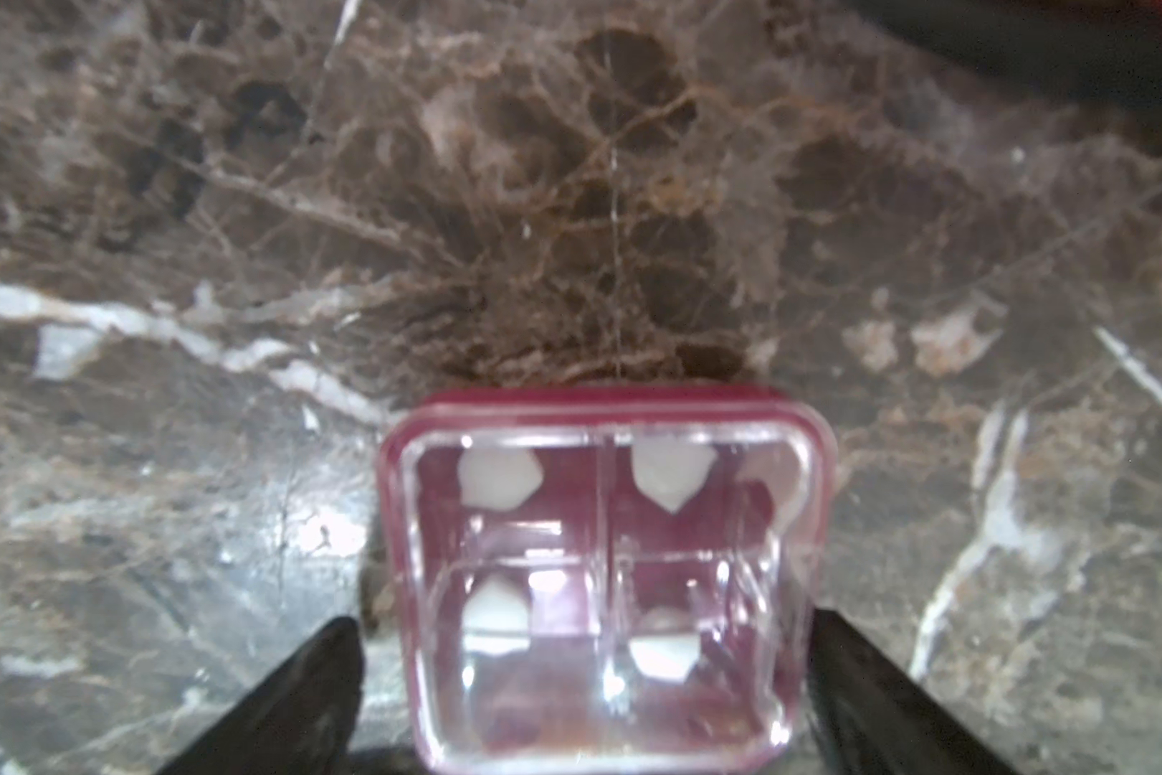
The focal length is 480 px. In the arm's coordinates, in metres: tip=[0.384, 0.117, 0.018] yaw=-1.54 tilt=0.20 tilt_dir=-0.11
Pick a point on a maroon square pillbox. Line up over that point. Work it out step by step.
Maroon square pillbox: at (604, 587)
Where the gripper would land: (586, 640)
Error right in the picture ≈ 0.003 m
Error up in the picture ≈ 0.012 m
Picture right, in the arm's axes = (cos(yaw), sin(yaw)) = (cos(-1.54), sin(-1.54)) = (0.031, -1.000)
Picture up, in the arm's axes = (-sin(yaw), cos(yaw)) = (1.000, 0.031)
Move = error right × picture right + error up × picture up = 0.003 × (0.031, -1.000) + 0.012 × (1.000, 0.031) = (0.012, -0.003) m
Target = tip + move = (0.384, 0.117) + (0.012, -0.003) = (0.396, 0.114) m
Length of the move = √(0.012² + (-0.003)²) = 0.012 m
Lined up before the move (within 0.02 m)? 0.012 < 0.02, so yes
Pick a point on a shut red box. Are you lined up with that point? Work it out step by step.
Shut red box: at (604, 534)
Where the gripper would land: (586, 640)
Error right in the picture ≈ 0.003 m
Error up in the picture ≈ 0.023 m
Picture right, in the arm's axes = (cos(yaw), sin(yaw)) = (cos(-1.54), sin(-1.54)) = (0.031, -1.000)
Picture up, in the arm's axes = (-sin(yaw), cos(yaw)) = (1.000, 0.031)
Move = error right × picture right + error up × picture up = 0.003 × (0.031, -1.000) + 0.023 × (1.000, 0.031) = (0.023, -0.002) m
Target = tip + move = (0.384, 0.117) + (0.023, -0.002) = (0.407, 0.115) m
Length of the move = √(0.023² + (-0.002)²) = 0.023 m
Lined up (within 0.02 m)? 0.023 ≥ 0.02, so no
